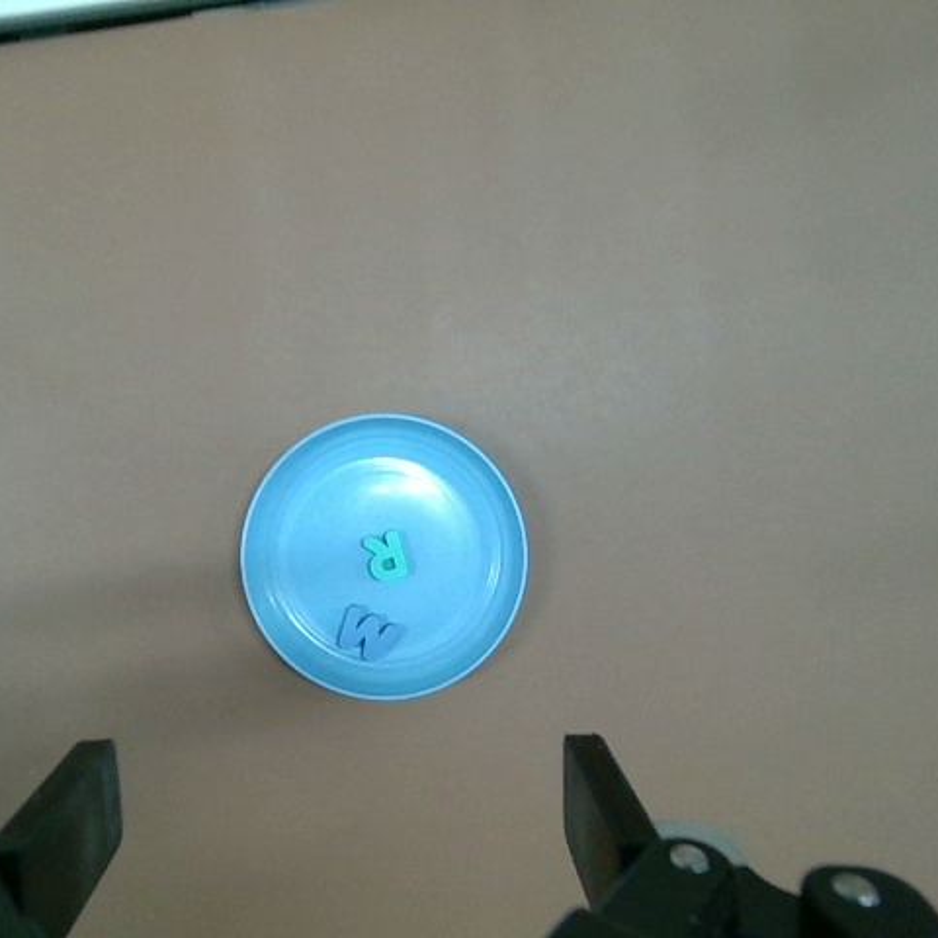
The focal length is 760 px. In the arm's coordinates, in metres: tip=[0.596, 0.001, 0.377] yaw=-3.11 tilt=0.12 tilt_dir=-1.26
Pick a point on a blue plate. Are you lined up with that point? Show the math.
Blue plate: at (382, 538)
Spot straight below the gripper: (391, 555)
Gap right in the image ≈ -0.007 m
Gap up in the image ≈ 0.012 m
Image right, in the arm's axes = (cos(yaw), sin(yaw)) = (cos(-3.11), sin(-3.11)) = (-1.000, -0.032)
Image up, in the arm's axes = (-sin(yaw), cos(yaw)) = (0.032, -1.000)
Move = gap right · image right + gap up · image up = -0.007 · (-1.000, -0.032) + 0.012 · (0.032, -1.000) = (0.007, -0.012) m
Goal = tip + move = (0.596, 0.001) + (0.007, -0.012) = (0.603, -0.011) m
Distance to move = √(0.007² + (-0.012)²) = 0.014 m
Lined up (within 0.02 m)? 0.014 < 0.02, so yes
